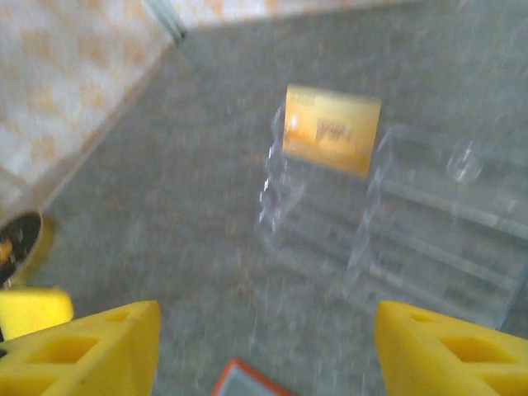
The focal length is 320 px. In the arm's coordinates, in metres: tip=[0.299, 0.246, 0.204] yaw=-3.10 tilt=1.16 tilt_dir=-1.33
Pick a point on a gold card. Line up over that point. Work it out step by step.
Gold card: pixel (331, 127)
Where the gripper would land: (377, 391)
Offset right in the image ≈ 0.016 m (measured in the arm's xy plane; from this camera angle, the point appears left of the landing spot)
Offset up in the image ≈ 0.168 m
Image right, in the arm's axes = (cos(yaw), sin(yaw)) = (cos(-3.10), sin(-3.10)) = (-0.999, -0.042)
Image up, in the arm's axes = (-sin(yaw), cos(yaw)) = (0.042, -0.999)
Move = offset right × image right + offset up × image up = 0.016 × (-0.999, -0.042) + 0.168 × (0.042, -0.999) = (-0.009, -0.169) m
Goal = tip + move = (0.299, 0.246) + (-0.009, -0.169) = (0.290, 0.077) m
Distance to move = √((-0.009)² + (-0.169)²) = 0.169 m
Lined up to begin with (within 0.02 m)? 0.169 ≥ 0.02, so no
